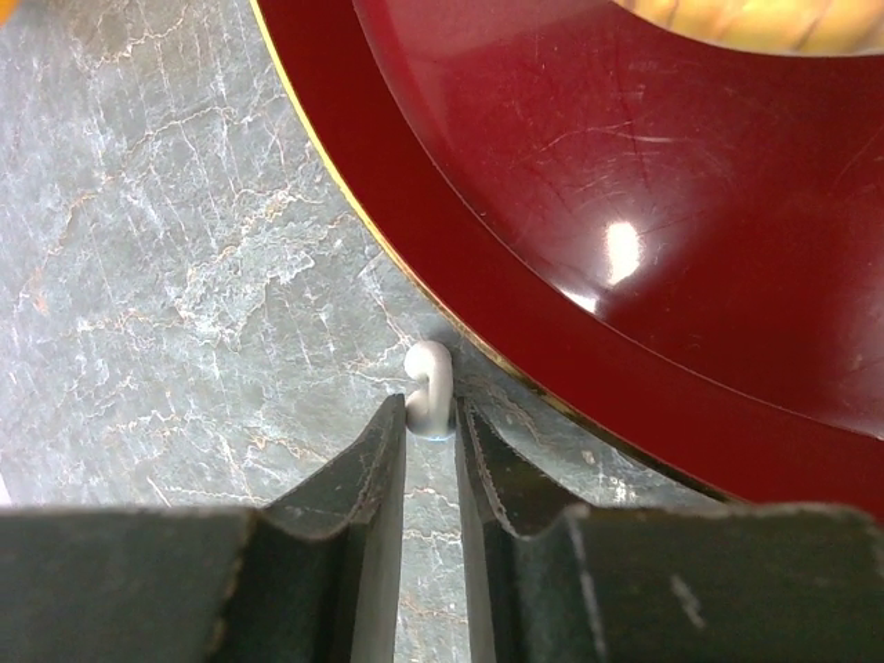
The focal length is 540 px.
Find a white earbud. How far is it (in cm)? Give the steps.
Location: (428, 359)
Endpoints: (428, 341), (428, 438)
Size in pixels = 438 - 341 = 97 px
Actual size ≈ 2.8 cm
Distance = focal length · actual size / size in pixels = 540 · 2.8 / 97 = 15.6 cm
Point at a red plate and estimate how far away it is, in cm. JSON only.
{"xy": [652, 231], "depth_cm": 10.9}
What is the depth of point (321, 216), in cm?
17.0
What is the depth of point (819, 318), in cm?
9.7
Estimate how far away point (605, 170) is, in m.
0.11
